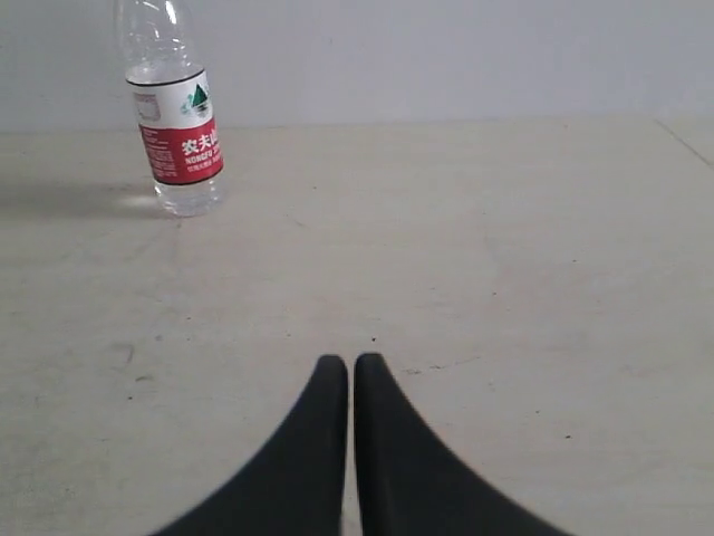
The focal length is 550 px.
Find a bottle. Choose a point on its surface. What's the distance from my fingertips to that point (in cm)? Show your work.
Where the fingertips would meet: at (352, 391), depth ~ 12.0 cm
Bottle: at (164, 72), depth ~ 44.1 cm
Forward = object depth - fingertip depth = 44.1 - 12.0 = 32.1 cm
Right of the fingertips ~ -15.1 cm
Down from the fingertips ~ -17.0 cm
Distance = sqrt(forward**2 + right**2 + down**2) = sqrt(32.1**2 + (-15.1)**2 + (-17.0)**2) = 39.3 cm
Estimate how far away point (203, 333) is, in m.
0.383
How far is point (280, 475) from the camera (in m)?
0.072
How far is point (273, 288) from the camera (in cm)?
42.1
